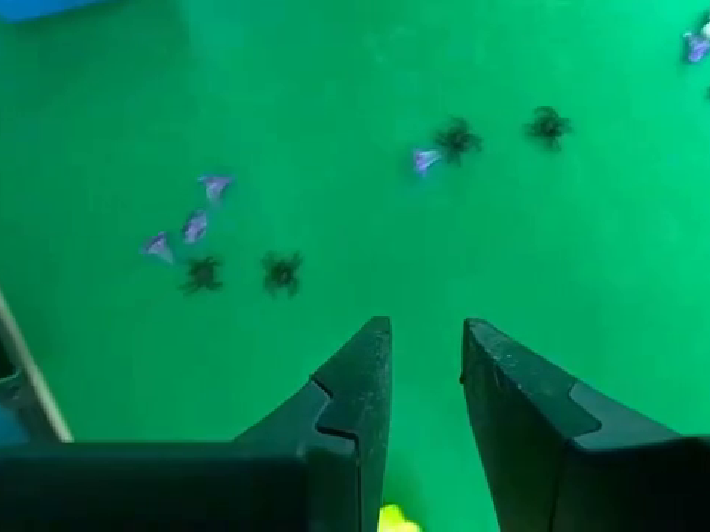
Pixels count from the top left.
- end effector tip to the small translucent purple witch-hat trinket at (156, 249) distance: 28.0 cm
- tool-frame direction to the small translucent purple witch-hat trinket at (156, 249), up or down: down
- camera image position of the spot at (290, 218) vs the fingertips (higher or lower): higher
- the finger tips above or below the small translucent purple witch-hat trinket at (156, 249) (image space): below
